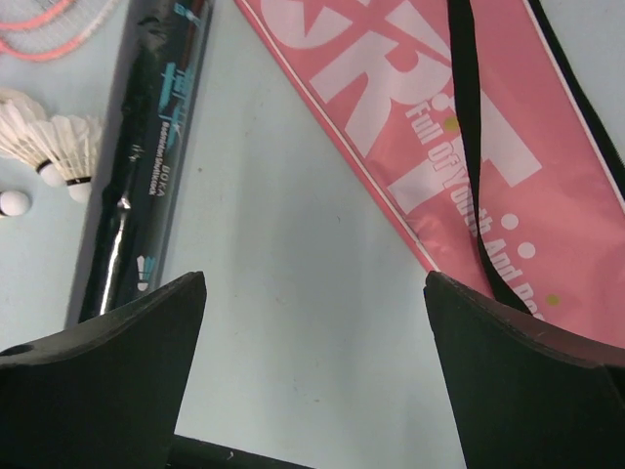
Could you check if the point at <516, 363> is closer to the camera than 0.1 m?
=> Yes
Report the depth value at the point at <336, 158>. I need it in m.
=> 0.333 m
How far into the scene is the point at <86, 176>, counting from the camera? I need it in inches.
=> 14.7 in
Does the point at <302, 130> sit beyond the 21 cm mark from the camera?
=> Yes
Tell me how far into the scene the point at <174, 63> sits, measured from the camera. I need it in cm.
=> 33.1 cm
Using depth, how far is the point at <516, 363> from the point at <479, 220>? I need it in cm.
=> 22.7 cm
